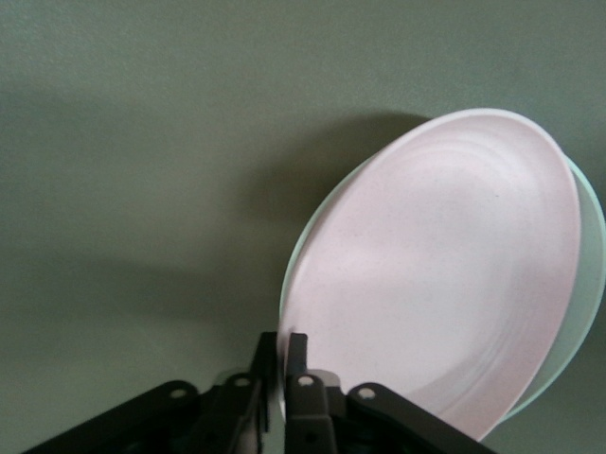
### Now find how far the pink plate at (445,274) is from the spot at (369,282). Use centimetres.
4.7

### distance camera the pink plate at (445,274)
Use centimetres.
20.1

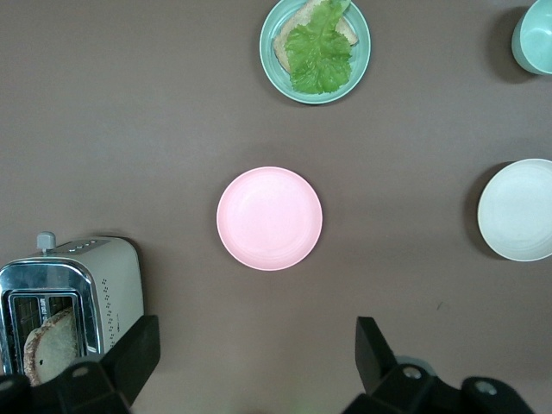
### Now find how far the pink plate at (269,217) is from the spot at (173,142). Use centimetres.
23.2

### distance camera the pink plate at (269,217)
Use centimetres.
65.2

